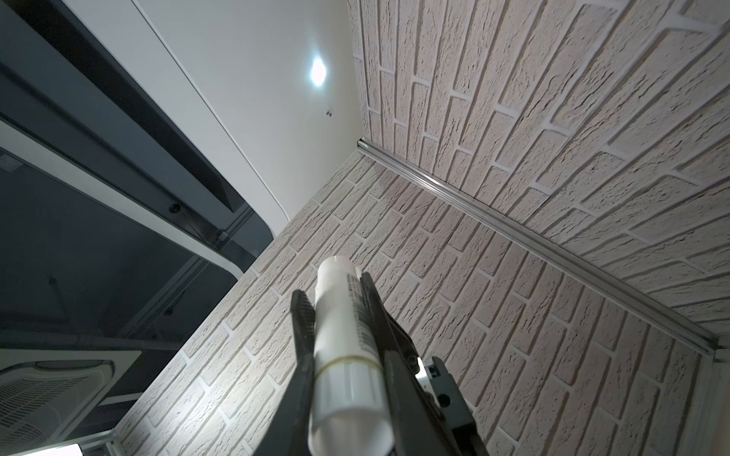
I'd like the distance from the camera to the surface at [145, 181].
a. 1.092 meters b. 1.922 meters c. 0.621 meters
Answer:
b. 1.922 meters
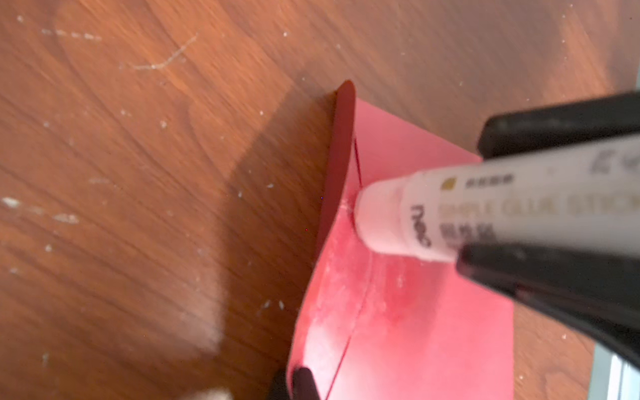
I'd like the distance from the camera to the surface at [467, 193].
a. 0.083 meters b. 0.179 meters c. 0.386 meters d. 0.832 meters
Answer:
a. 0.083 meters
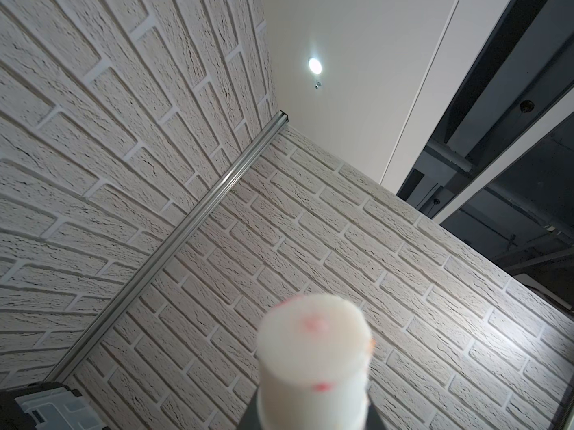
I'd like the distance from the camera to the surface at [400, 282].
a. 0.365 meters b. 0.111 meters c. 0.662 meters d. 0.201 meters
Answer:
c. 0.662 meters
